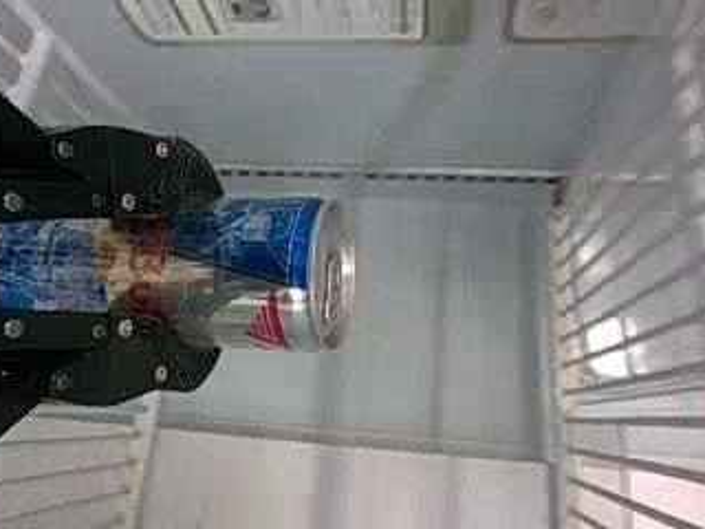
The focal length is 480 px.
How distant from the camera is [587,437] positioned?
260 mm

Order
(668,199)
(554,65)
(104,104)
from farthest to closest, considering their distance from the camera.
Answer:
(104,104)
(554,65)
(668,199)

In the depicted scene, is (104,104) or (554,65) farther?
(104,104)

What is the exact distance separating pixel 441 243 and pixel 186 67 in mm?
213

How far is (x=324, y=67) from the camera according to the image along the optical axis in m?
0.25

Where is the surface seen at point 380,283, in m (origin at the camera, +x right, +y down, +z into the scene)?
(0.021, 0.014, 0.367)

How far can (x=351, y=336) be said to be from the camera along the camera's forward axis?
0.36m

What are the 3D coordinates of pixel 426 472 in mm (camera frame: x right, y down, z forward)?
(48, 134, 307)

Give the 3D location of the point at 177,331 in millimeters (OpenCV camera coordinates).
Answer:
(-61, 24, 170)

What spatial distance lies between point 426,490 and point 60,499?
22.0cm

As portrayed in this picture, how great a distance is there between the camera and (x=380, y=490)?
308mm

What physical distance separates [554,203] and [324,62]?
191mm

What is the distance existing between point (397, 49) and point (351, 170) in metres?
0.13

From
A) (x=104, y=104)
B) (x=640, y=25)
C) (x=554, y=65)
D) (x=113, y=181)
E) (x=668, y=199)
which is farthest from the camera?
(x=104, y=104)

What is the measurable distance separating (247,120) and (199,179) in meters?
0.13

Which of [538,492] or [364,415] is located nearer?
[538,492]

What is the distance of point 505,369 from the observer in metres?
0.34

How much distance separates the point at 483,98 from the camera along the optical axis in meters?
0.26

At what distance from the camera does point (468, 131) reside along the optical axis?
0.956 ft

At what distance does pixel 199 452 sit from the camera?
329mm

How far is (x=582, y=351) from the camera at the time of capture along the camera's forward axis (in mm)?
273

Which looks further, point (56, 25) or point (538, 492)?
point (538, 492)

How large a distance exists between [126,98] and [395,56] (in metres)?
0.17
